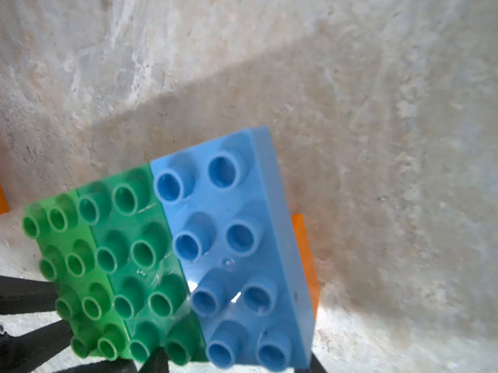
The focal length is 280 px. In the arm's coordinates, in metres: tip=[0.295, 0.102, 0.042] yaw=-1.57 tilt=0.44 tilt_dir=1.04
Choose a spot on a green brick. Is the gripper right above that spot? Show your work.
Green brick: pixel (52, 224)
Going straight down, the gripper lands at: (257, 303)
Gap right in the picture ≈ -0.078 m
Gap up in the picture ≈ 0.036 m
Picture right, in the arm's axes = (cos(yaw), sin(yaw)) = (cos(-1.57), sin(-1.57)) = (0.001, -1.000)
Picture up, in the arm's axes = (-sin(yaw), cos(yaw)) = (1.000, 0.001)
Move = gap right × picture right + gap up × picture up = -0.078 × (0.001, -1.000) + 0.036 × (1.000, 0.001) = (0.036, 0.078) m
Target = tip + move = (0.295, 0.102) + (0.036, 0.078) = (0.331, 0.180) m
Length of the move = √(0.036² + 0.078²) = 0.086 m
Lined up (within 0.02 m)? 0.086 ≥ 0.02, so no
